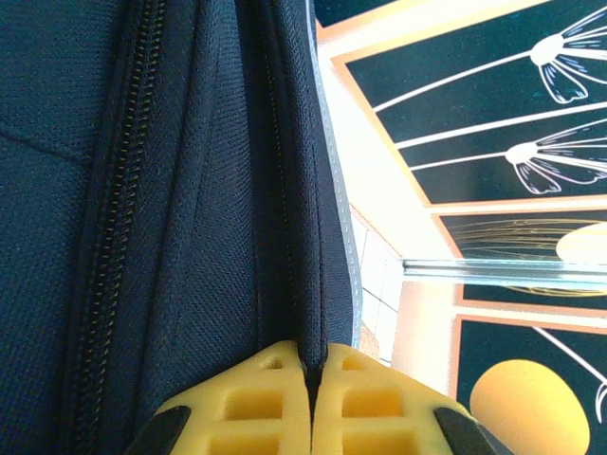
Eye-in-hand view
estimated depth of pixel (63, 234) = 3in
depth to pixel (289, 59) = 4in
camera proximity pixel (245, 215) vs pixel (471, 245) = pixel (245, 215)
true distance pixel (438, 141) to pixel (289, 59) = 16in
camera proximity pixel (53, 167) vs pixel (438, 141) = pixel (53, 167)
